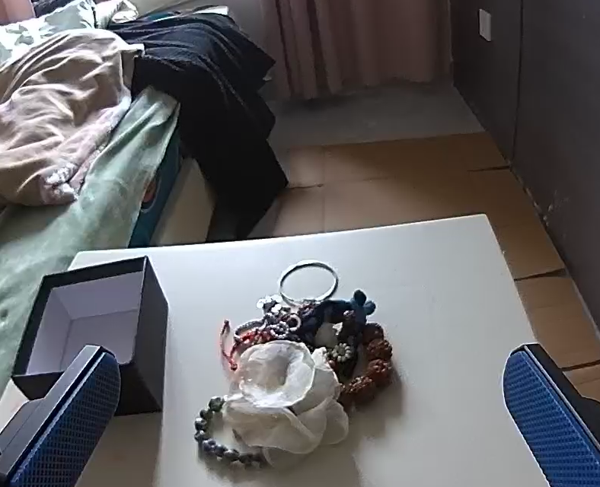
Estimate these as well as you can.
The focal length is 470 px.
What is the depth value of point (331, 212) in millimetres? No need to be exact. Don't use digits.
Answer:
one thousand two hundred forty-three millimetres
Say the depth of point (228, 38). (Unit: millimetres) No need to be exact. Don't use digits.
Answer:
one thousand two hundred seventy-one millimetres
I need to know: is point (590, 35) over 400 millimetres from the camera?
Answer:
yep
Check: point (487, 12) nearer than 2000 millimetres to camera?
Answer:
yep
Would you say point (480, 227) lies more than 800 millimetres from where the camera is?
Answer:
nope
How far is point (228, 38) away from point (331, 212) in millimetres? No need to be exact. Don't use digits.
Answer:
five hundred ninety-five millimetres
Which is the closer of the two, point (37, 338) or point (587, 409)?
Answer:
point (587, 409)
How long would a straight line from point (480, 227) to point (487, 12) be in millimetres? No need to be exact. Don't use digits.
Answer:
one thousand ninety-one millimetres
